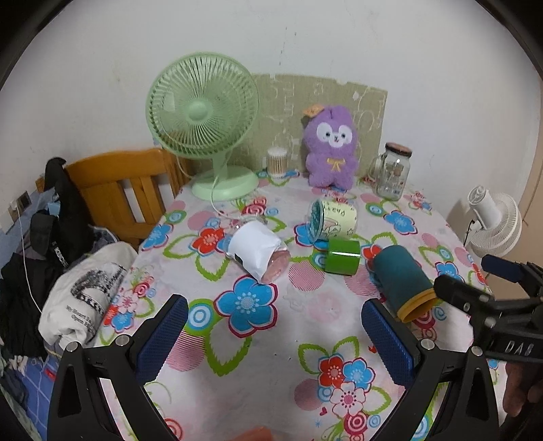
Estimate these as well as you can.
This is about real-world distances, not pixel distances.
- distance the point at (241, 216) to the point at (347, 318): 10.9in
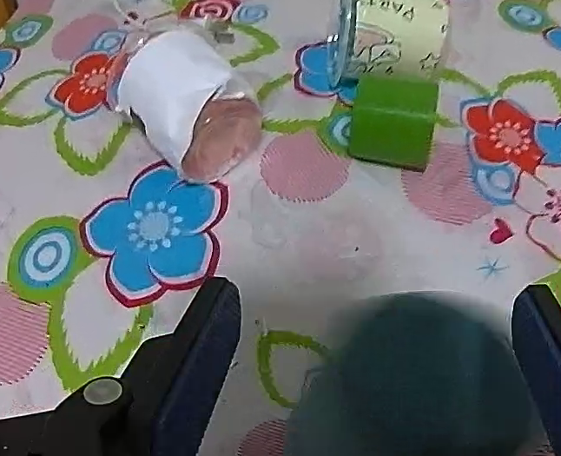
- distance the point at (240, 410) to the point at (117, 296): 3.5in
